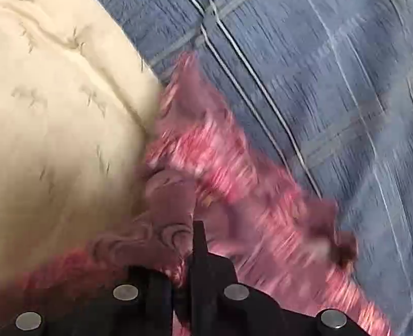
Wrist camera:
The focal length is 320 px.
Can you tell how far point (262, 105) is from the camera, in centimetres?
Estimated at 25.7 centimetres.
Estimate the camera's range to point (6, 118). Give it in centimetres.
Point (6, 118) sits about 14.2 centimetres away.
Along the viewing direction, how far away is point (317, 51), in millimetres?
The camera is 231 millimetres from point (317, 51).
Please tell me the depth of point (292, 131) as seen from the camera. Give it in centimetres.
Point (292, 131) sits about 27.0 centimetres away.
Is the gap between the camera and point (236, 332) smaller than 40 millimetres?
no
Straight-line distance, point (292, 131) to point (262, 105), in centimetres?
Straight line: 3.9 centimetres.
